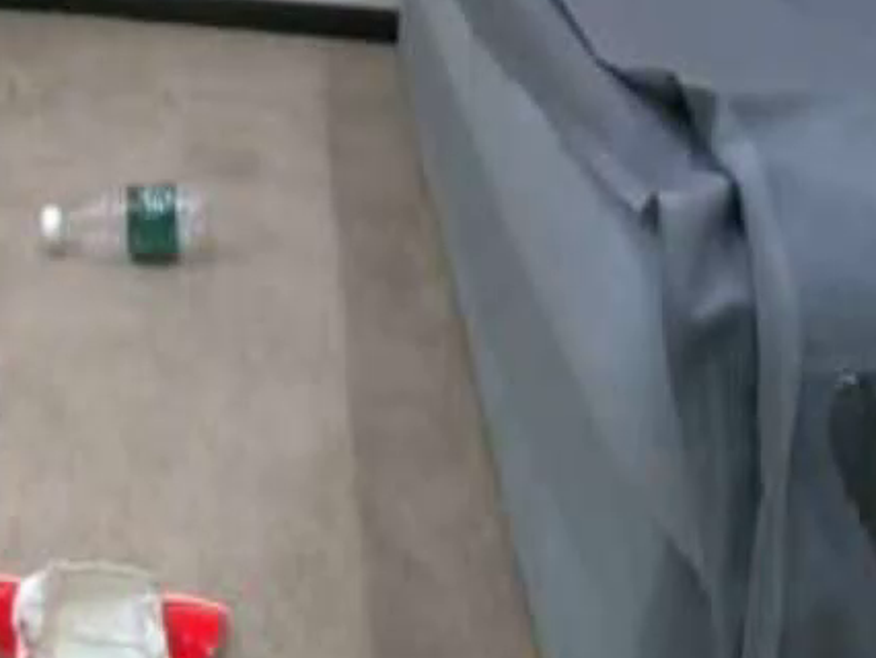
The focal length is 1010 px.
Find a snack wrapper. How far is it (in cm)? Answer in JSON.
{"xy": [101, 650], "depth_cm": 61.4}
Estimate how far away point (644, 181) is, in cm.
46.4
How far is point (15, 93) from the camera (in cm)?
147.5
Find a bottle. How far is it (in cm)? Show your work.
Position in the image: (149, 223)
Endpoints: (40, 224), (204, 224)
Size in the image = 204 - 40 = 164 px
Actual size ≈ 17.7 cm
Depth = focal length × actual size / size in the image = 1010 × 17.7 / 164 = 109.0 cm
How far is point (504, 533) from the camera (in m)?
0.790
